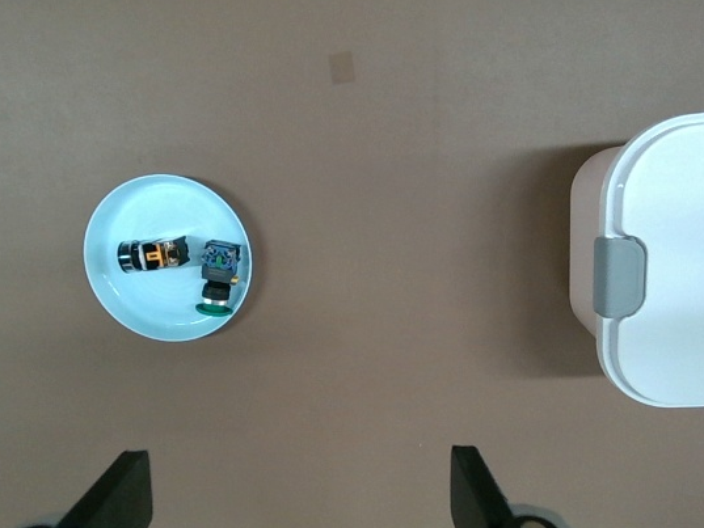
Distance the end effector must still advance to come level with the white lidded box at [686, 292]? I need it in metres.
0.233 metres
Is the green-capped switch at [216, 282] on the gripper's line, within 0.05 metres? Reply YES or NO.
NO
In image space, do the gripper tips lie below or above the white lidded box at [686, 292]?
Below
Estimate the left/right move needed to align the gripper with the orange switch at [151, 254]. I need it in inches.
Left by 7.2 inches
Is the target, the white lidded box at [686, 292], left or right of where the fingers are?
Right
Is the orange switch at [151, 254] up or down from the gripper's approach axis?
Up
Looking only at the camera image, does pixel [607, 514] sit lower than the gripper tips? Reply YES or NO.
YES
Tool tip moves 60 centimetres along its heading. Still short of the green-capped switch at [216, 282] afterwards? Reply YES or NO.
NO
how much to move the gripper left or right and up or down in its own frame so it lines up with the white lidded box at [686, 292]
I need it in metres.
Right by 0.284 metres, then up by 0.021 metres
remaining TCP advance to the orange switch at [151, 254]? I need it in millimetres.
369 millimetres
